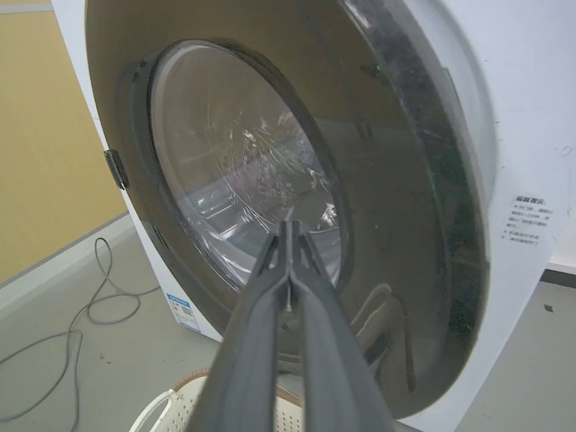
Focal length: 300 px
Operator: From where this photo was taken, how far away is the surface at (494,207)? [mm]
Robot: 262
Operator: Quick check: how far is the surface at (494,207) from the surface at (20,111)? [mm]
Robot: 1124
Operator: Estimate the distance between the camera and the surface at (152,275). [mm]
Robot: 950
